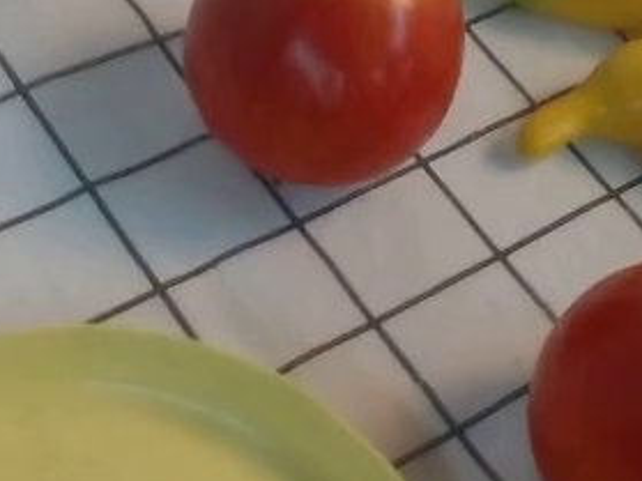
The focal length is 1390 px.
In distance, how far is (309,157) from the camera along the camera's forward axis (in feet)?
1.27

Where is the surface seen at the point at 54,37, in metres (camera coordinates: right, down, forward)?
(-0.086, -0.066, 0.454)

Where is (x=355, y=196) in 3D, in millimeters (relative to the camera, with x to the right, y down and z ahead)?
(11, -14, 433)

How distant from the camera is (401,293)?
415 mm

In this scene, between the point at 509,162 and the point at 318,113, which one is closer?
the point at 318,113

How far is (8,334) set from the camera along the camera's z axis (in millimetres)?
369

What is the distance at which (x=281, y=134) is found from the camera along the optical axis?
385 mm

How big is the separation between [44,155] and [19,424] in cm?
9.4

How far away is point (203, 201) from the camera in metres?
0.42

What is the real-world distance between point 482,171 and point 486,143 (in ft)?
0.04

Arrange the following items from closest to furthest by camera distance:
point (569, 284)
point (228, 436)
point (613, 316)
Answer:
1. point (613, 316)
2. point (228, 436)
3. point (569, 284)

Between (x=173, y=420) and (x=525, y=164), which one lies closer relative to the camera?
(x=173, y=420)

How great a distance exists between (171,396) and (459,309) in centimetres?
9.3

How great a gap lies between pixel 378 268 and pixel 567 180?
0.240ft

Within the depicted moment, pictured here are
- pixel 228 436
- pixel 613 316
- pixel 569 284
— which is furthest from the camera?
pixel 569 284

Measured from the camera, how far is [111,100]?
44.3 centimetres

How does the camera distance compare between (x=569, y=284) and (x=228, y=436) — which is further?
(x=569, y=284)

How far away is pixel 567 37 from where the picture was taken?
48.1cm

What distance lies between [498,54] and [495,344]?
0.377ft

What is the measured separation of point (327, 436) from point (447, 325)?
0.06 meters

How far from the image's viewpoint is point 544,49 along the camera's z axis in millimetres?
478

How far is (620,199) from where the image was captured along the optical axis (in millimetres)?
445

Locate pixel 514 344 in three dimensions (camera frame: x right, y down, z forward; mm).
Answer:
(57, 31, 410)
